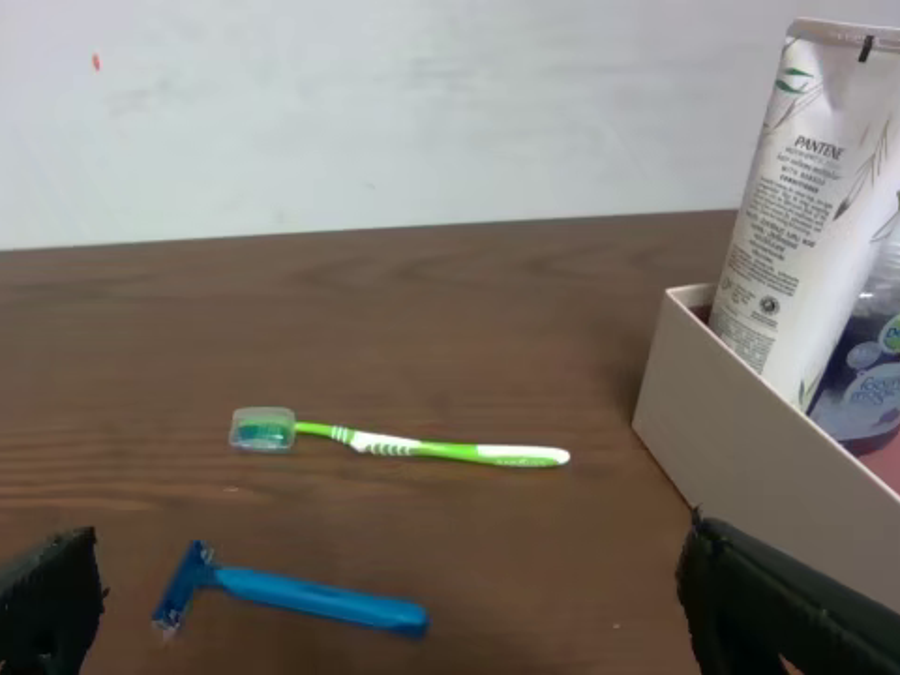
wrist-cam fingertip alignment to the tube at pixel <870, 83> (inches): 7 right, 2 up
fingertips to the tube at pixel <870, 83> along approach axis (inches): 6
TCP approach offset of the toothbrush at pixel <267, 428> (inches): 9
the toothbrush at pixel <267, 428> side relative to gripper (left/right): left
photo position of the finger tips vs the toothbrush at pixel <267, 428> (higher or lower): lower
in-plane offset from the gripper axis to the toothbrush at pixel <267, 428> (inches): 2 left, 5 down
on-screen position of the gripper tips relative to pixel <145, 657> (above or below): above
